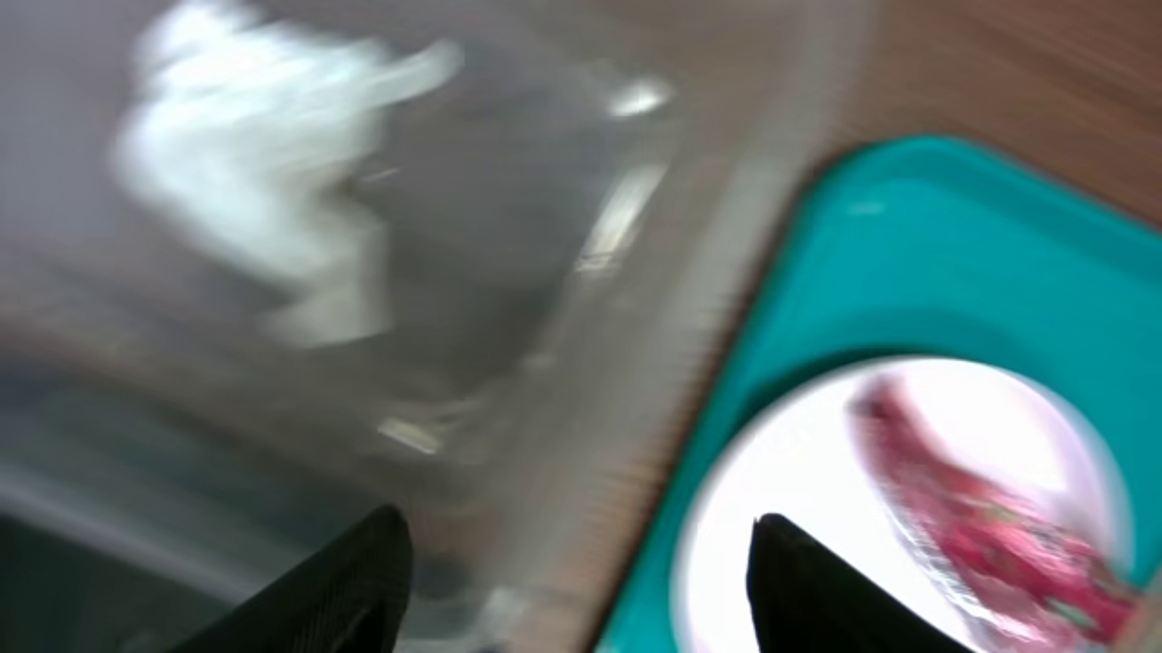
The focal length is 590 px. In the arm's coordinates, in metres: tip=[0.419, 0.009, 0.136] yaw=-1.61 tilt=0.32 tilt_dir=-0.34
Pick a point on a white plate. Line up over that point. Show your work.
White plate: at (1010, 432)
Where the gripper would land: (545, 359)
Gap right in the picture ≈ 0.192 m
Gap up in the picture ≈ -0.029 m
Picture right, in the arm's axes = (cos(yaw), sin(yaw)) = (cos(-1.61), sin(-1.61)) = (-0.039, -0.999)
Picture up, in the arm's axes = (-sin(yaw), cos(yaw)) = (0.999, -0.039)
Move = gap right × picture right + gap up × picture up = 0.192 × (-0.039, -0.999) + (-0.029) × (0.999, -0.039) = (-0.036, -0.191) m
Goal = tip + move = (0.419, 0.009) + (-0.036, -0.191) = (0.383, -0.182) m
Distance to move = √((-0.036)² + (-0.191)²) = 0.194 m
Lined up already (within 0.02 m)? 0.194 ≥ 0.02, so no
